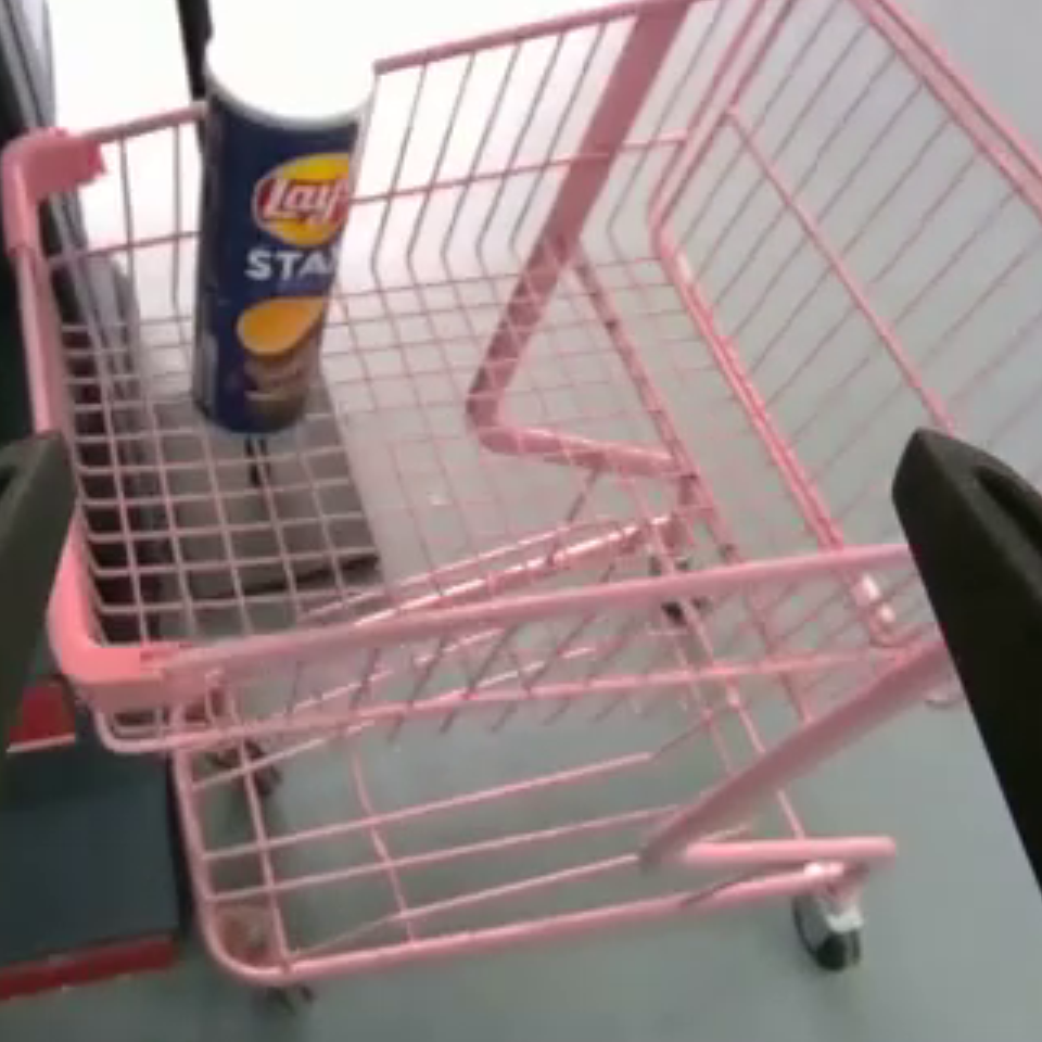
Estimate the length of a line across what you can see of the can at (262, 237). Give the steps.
Real size ≈ 6.2 cm
Endpoints: (200, 225), (338, 252)
Size in pixels = √((338 − 200)² + (252 − 225)²) = 141 px
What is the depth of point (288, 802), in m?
1.055
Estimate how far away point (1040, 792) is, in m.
0.092
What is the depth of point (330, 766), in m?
1.074
